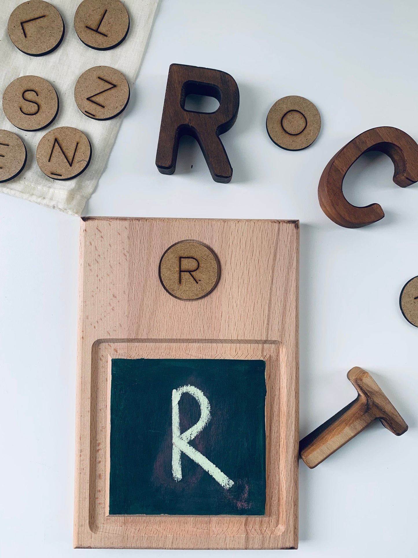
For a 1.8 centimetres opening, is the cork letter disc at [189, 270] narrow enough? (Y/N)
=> N
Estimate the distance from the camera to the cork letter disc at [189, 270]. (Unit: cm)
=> 37.1
